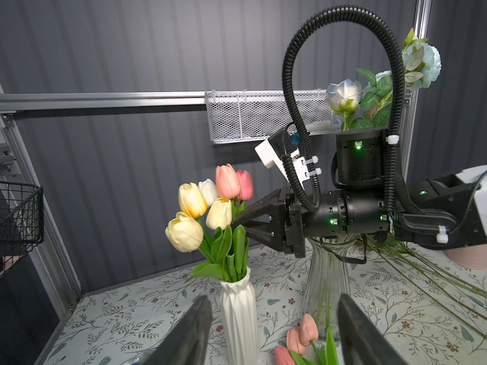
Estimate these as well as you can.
<question>So is the white vase seen at (238, 297) left of the fingers, or right of them?</question>
<answer>left</answer>
<question>Compute the distance between the fingertips and the hot-pink tulip seen at (244, 177). Measure in cm. Just the number.</question>
<answer>21.2</answer>
<question>Work out how far the white vase seen at (238, 297) is from the camera's viewpoint. Measure in cm. Just the number.</question>
<answer>33.1</answer>
